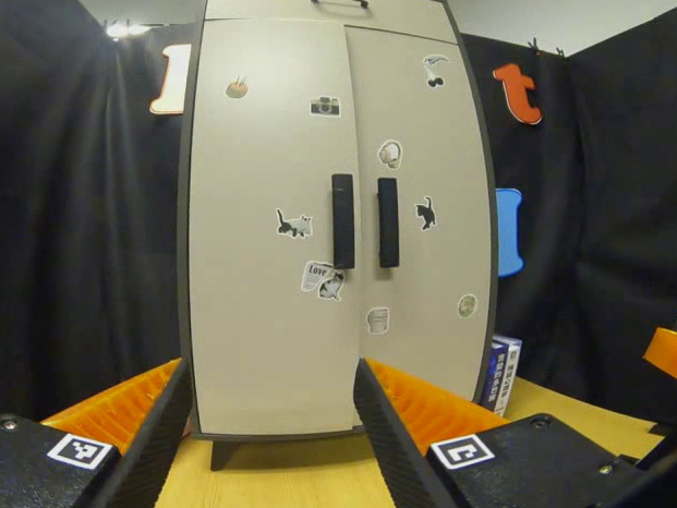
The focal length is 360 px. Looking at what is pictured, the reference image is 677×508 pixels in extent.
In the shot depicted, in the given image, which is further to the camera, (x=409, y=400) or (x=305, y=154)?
(x=305, y=154)

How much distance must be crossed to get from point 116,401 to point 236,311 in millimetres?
375

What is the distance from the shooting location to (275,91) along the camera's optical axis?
17.76 inches

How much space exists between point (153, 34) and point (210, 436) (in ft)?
4.453

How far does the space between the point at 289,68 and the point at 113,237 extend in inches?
30.41

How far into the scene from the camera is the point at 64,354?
0.658m

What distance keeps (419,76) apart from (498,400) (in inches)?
28.36

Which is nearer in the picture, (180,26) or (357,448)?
(357,448)

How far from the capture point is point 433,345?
1.807 feet

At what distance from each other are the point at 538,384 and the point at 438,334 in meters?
0.870

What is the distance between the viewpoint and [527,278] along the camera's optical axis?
1.005 m

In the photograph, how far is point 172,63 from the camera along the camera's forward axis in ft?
2.864

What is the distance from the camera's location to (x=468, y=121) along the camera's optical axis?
534 millimetres

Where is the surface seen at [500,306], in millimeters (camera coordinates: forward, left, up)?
(1011, -518, -201)

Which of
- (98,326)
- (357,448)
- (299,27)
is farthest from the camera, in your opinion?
(98,326)

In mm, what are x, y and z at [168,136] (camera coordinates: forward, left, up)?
(897, 505, 395)

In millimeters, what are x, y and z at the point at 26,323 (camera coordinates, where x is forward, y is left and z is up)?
(521, 660, -208)

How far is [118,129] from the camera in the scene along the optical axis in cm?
84.8

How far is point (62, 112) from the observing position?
0.632m

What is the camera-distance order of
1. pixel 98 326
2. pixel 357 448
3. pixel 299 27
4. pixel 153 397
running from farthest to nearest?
1. pixel 98 326
2. pixel 357 448
3. pixel 299 27
4. pixel 153 397

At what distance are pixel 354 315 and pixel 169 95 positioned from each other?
3.033 feet

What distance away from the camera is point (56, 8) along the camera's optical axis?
1.473ft

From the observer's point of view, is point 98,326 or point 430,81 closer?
point 430,81
